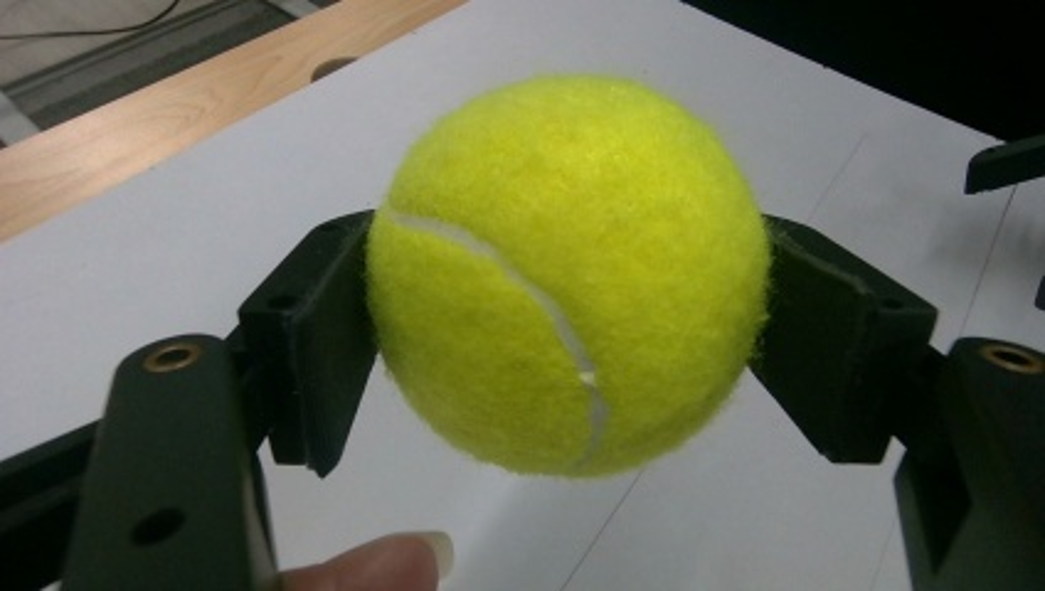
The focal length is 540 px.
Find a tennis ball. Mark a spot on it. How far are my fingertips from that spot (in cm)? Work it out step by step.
Where the fingertips would meet: at (545, 272), depth ~ 10.8 cm
Tennis ball: at (568, 274), depth ~ 7.5 cm
Forward = object depth - fingertip depth = 7.5 - 10.8 = -3.3 cm
Right of the fingertips ~ 0.2 cm
Down from the fingertips ~ 0.2 cm
Distance = sqrt(forward**2 + right**2 + down**2) = sqrt((-3.3)**2 + 0.2**2 + 0.2**2) = 3.3 cm
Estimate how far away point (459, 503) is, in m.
0.206
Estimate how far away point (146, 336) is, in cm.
23.6
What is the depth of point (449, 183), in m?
0.080
